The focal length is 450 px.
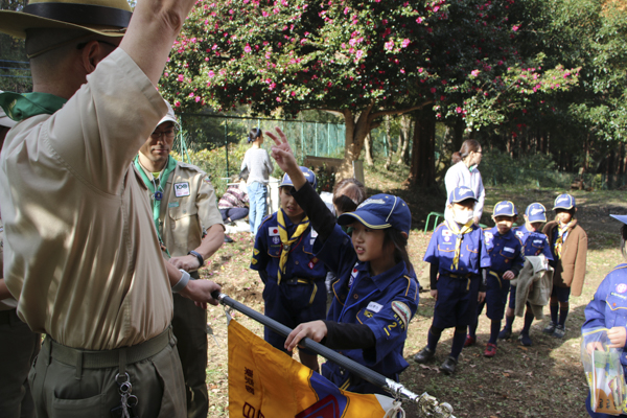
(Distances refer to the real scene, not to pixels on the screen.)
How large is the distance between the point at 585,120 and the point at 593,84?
1.28 m

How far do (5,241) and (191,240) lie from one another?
1.87 meters

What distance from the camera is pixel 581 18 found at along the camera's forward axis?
589 inches

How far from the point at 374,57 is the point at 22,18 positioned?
29.3ft

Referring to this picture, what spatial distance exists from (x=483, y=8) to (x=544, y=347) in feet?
26.8

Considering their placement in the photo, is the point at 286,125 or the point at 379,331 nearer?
the point at 379,331

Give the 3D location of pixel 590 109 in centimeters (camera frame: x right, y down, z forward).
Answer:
(849, -305, 1380)

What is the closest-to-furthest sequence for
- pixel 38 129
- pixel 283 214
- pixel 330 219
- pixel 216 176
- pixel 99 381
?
pixel 38 129 → pixel 99 381 → pixel 330 219 → pixel 283 214 → pixel 216 176

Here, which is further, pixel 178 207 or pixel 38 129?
pixel 178 207

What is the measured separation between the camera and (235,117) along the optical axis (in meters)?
12.0

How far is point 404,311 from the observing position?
227cm

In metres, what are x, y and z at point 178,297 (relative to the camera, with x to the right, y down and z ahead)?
(-0.93, 0.60, 3.08)

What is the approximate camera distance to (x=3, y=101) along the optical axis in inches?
54.6

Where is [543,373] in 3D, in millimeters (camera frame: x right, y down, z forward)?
(2650, 1893, 5184)

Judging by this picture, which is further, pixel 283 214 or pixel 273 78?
pixel 273 78

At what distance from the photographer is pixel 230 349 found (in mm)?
2377

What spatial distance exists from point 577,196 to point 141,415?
87.2ft

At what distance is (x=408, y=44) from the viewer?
355 inches

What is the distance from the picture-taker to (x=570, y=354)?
573cm

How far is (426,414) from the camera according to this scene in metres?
1.42

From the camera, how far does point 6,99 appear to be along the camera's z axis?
1387 millimetres

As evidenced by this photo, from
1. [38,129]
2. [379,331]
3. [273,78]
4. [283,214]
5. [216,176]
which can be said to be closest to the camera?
[38,129]

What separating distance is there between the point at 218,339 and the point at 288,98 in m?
5.86
